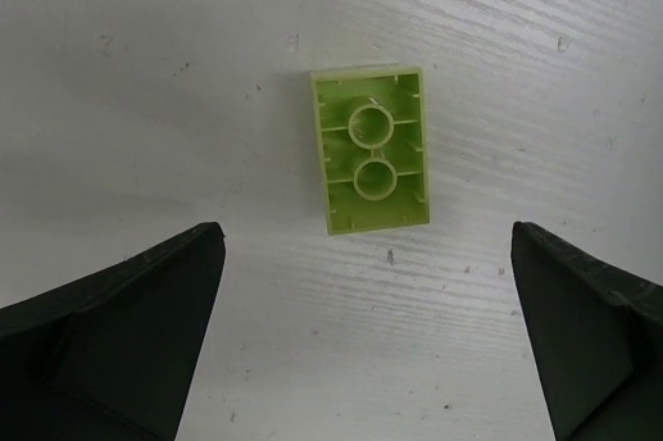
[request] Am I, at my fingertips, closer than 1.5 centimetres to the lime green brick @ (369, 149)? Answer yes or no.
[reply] No.
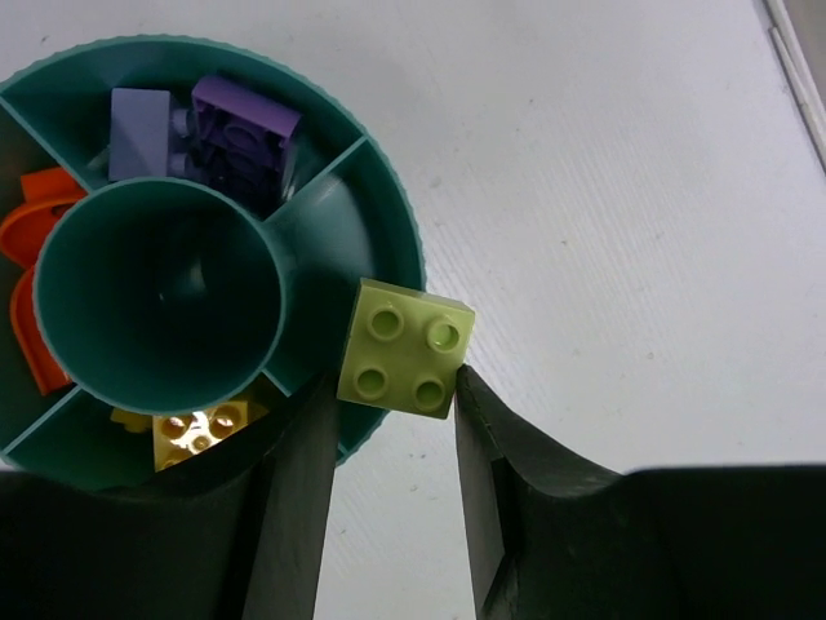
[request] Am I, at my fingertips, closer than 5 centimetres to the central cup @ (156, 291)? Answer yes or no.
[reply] No.
